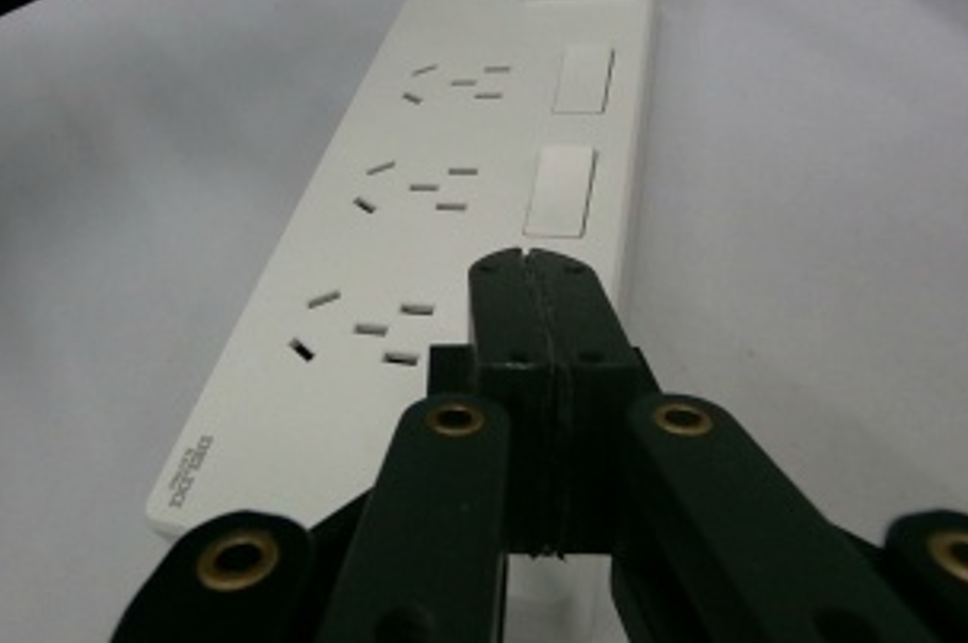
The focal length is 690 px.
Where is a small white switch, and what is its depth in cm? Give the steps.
Location: (562, 192)
Edges: (531, 187), (588, 196)
Apparent size = sqrt((588 - 531)**2 + (196 - 187)**2) = 58 px
Actual size ~ 1.4 cm
Depth = focal length * actual size / apparent size = 690 * 1.4 / 58 = 16.7 cm
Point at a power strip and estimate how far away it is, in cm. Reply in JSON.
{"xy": [482, 157], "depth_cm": 18.1}
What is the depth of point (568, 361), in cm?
7.8
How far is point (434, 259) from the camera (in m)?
0.161
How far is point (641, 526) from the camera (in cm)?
6.9
